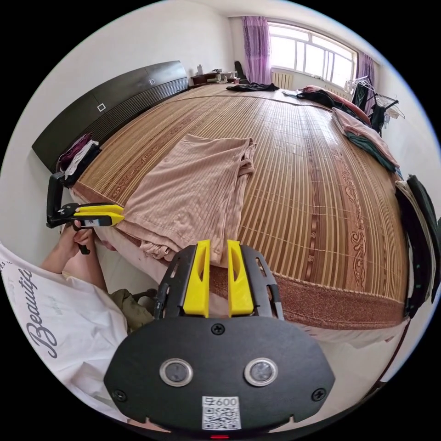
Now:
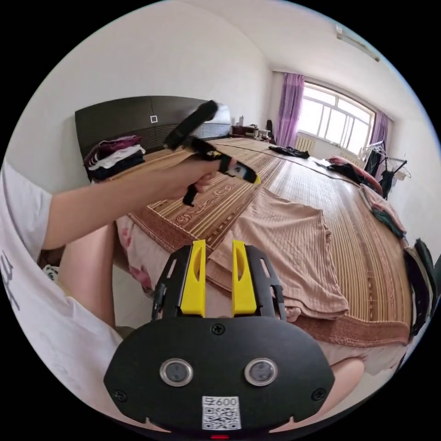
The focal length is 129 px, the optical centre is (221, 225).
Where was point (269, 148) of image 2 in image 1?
[227, 89]
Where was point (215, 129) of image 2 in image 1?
[171, 87]
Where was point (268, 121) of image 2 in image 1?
[236, 62]
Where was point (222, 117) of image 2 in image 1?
[177, 73]
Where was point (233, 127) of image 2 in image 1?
[192, 78]
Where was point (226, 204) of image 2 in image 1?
[148, 165]
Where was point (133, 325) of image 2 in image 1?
[137, 289]
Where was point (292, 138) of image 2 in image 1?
[266, 74]
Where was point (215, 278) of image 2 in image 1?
[126, 230]
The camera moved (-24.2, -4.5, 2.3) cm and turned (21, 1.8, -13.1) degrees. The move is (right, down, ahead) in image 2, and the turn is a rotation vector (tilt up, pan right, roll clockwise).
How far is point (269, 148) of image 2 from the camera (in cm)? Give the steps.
Match in image 1: (227, 89)
Lens distortion: too large to triangulate
Depth ~ 116.9 cm
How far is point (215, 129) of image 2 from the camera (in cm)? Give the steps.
Match in image 1: (171, 87)
Lens distortion: too large to triangulate
Depth ~ 160.9 cm
